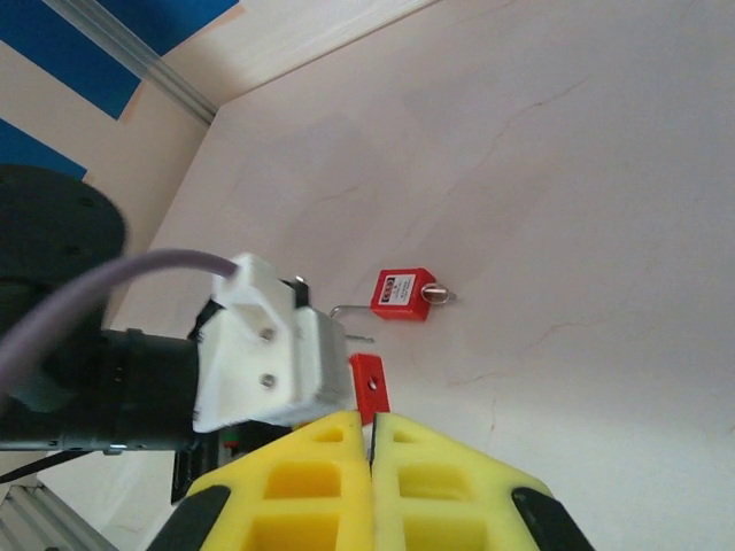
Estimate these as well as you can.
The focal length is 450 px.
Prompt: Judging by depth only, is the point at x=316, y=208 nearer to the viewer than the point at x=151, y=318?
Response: Yes.

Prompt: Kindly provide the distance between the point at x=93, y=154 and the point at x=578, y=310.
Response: 79.8 cm.

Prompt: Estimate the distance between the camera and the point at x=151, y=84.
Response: 84.0 cm.

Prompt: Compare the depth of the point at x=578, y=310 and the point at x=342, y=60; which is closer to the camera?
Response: The point at x=578, y=310.

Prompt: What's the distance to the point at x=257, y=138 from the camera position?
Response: 71.4 cm.

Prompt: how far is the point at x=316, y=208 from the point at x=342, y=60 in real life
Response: 27.4 cm.

